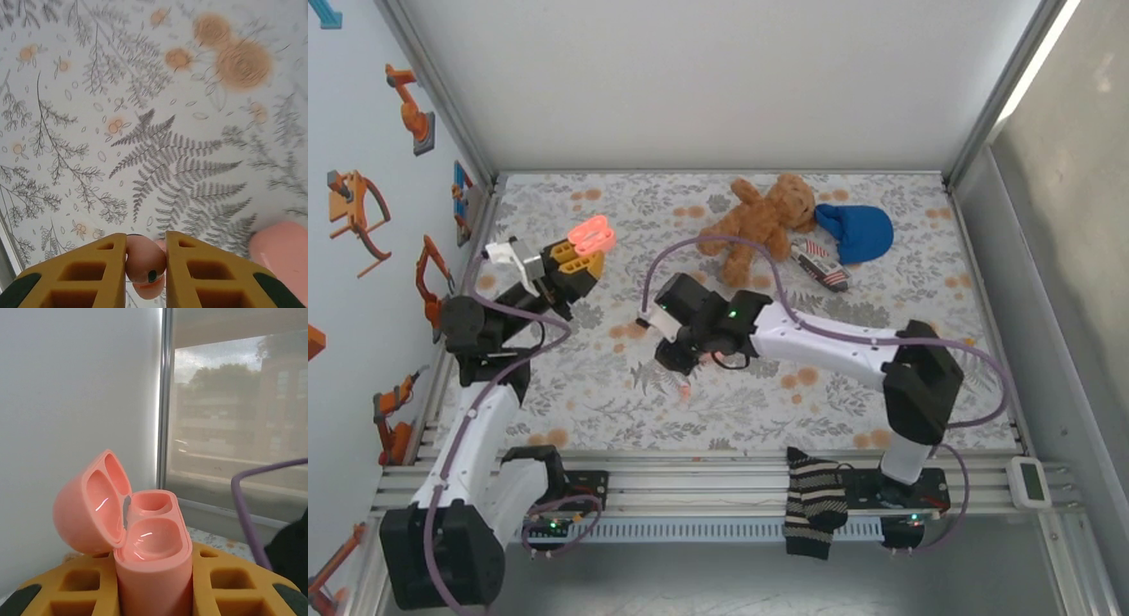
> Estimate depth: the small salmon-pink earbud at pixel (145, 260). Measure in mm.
84
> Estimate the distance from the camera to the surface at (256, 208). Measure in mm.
207
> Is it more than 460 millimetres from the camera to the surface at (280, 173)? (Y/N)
N
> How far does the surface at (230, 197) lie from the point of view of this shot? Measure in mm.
210
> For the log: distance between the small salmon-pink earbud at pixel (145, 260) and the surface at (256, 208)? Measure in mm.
150
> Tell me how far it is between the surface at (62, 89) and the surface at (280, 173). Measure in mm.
206
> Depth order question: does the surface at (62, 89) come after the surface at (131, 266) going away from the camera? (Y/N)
Y
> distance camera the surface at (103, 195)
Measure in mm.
220
